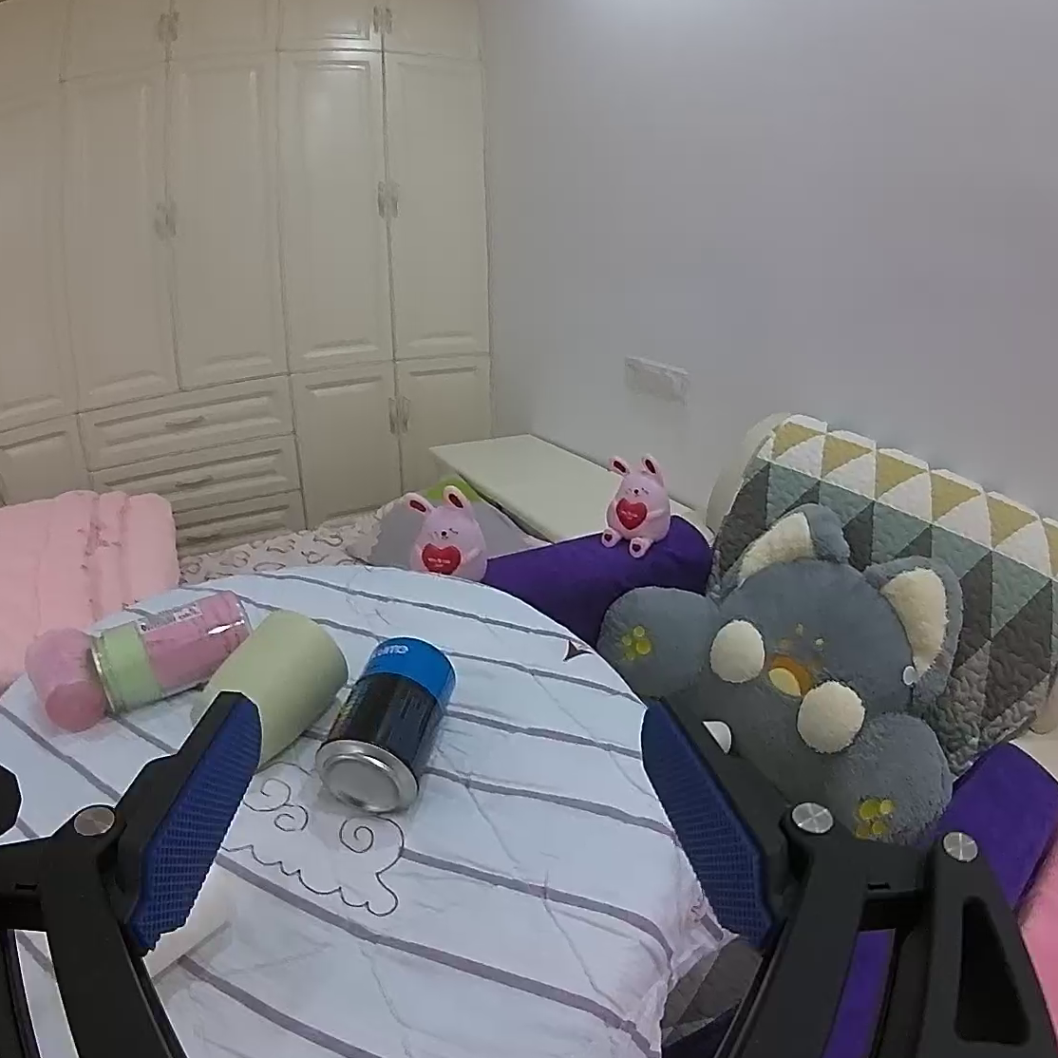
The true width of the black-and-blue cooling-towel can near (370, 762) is 5.7 cm.
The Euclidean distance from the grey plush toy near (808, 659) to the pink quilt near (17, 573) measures 142.7 cm.
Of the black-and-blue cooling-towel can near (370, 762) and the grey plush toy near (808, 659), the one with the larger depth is the grey plush toy.
